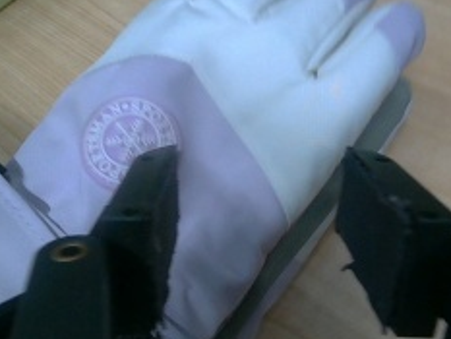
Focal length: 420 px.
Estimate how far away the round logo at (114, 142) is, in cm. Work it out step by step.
True span ≈ 2.8 cm
Opposite edges: (85, 163), (161, 109)
Apparent span = sqrt((161 - 85)^2 + (163 - 109)^2) = 93 px
Distance = focal length * true span / apparent span = 420 * 2.8 / 93 = 12.6 cm
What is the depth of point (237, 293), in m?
0.123
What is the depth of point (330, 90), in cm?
14.3
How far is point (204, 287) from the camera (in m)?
0.102
